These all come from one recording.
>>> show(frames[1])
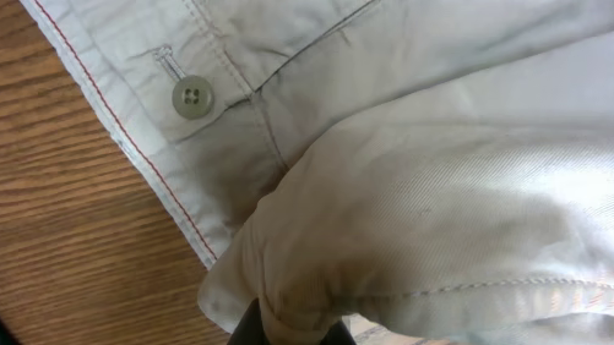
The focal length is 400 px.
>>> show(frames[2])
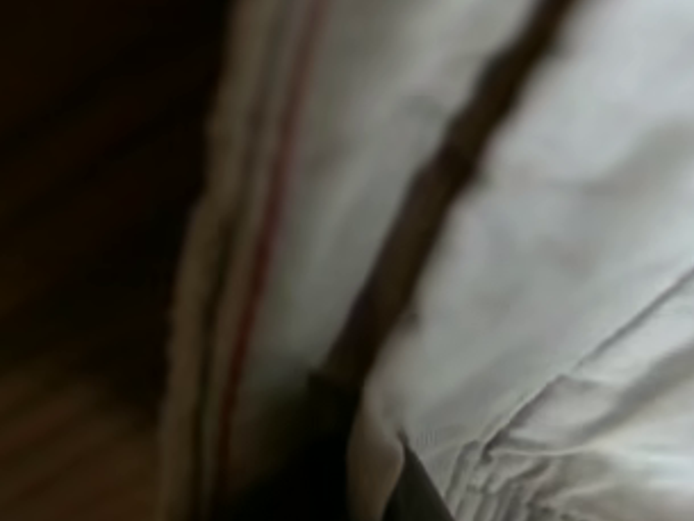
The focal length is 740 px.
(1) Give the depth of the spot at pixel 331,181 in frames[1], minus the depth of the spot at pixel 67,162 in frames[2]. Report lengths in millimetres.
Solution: 72 millimeters
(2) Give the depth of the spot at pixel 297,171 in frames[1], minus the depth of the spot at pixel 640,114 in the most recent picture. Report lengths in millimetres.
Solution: 71 millimeters
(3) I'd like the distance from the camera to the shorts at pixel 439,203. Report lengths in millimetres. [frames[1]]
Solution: 149 millimeters
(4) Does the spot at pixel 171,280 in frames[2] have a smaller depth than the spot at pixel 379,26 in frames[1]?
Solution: Yes
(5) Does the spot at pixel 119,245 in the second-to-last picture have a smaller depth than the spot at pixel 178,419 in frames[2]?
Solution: No
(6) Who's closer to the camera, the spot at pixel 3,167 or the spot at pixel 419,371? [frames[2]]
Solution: The spot at pixel 3,167
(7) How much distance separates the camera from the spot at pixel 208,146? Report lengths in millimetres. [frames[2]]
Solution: 84 millimeters
